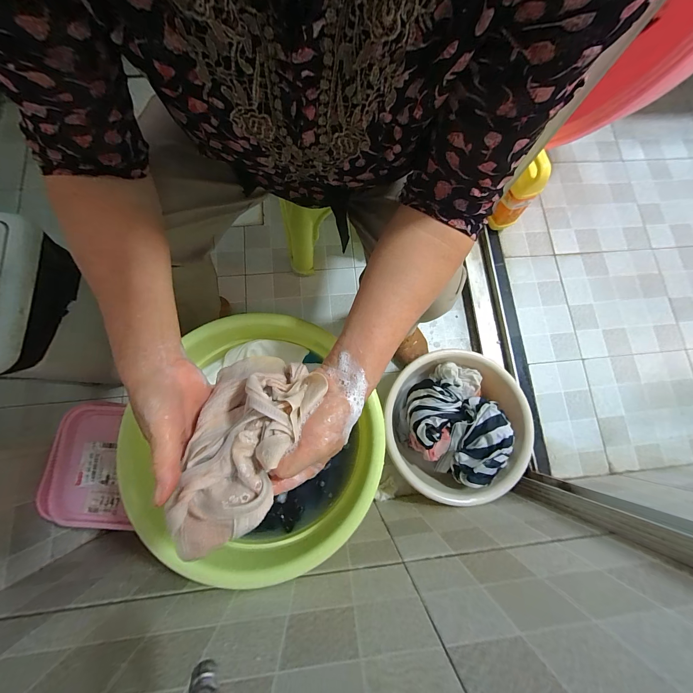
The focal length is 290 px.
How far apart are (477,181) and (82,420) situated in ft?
2.291

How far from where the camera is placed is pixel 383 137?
0.251m

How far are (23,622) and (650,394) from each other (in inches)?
49.36

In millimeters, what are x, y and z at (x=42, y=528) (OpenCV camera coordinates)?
(-523, 312, 504)

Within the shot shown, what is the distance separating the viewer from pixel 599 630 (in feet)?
0.846

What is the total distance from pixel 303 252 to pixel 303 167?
1.446 feet

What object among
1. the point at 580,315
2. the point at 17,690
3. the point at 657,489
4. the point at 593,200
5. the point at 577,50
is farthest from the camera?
the point at 593,200

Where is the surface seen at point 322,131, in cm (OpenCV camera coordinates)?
(-2.1, -18.5, 25.2)

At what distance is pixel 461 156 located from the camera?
23.5cm

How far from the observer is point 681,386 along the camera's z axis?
0.758 m

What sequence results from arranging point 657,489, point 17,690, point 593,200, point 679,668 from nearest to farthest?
point 679,668
point 17,690
point 657,489
point 593,200

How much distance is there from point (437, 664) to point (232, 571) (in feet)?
0.835

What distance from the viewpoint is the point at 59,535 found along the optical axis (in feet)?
1.740

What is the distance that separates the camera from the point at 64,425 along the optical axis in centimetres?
51.6

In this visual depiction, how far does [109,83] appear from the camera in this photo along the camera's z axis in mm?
231

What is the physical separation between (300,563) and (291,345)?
303mm

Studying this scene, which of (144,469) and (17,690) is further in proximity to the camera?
(144,469)

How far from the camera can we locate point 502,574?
1.172 feet

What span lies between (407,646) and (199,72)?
0.506 meters

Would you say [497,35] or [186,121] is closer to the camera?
[497,35]

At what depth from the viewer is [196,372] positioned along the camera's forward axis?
0.298m

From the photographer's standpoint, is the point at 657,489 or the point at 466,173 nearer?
the point at 466,173

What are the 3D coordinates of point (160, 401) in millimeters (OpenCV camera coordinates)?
(-159, 47, 250)
